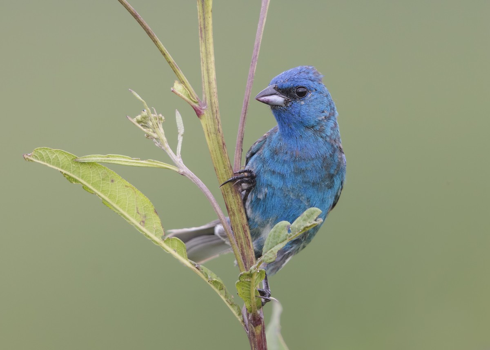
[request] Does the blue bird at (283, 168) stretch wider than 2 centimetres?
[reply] yes
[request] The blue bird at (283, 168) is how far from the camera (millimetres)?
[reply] 343
